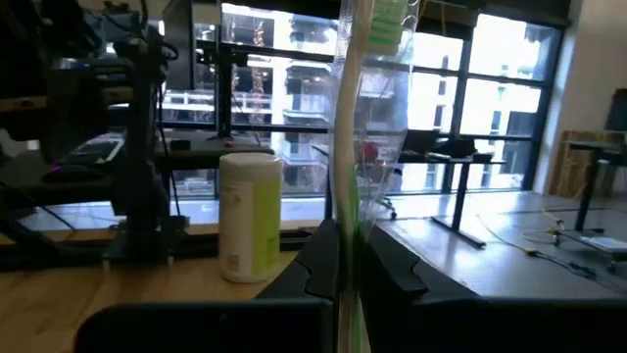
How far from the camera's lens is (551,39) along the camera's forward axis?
14.927 ft

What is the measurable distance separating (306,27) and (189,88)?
3027 mm

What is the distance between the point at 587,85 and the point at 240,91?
4733 mm

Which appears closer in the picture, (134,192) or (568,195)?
(134,192)

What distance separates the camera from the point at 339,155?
0.097 metres

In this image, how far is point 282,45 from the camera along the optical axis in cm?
359.1

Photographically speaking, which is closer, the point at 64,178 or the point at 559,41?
the point at 64,178

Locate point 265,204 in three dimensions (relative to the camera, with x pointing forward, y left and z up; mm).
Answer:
(524, 91, -47)

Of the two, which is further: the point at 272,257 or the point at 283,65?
the point at 283,65

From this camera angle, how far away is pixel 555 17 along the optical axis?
4422mm

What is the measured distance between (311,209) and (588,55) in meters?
4.388

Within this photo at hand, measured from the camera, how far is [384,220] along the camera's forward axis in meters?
3.372

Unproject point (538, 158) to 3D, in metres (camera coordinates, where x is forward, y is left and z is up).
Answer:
(4.830, -3.363, 0.269)

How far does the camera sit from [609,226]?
3.068 metres

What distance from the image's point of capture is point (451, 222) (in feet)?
11.071

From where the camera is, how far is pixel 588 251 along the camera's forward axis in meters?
2.817

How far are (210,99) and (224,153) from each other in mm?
2713
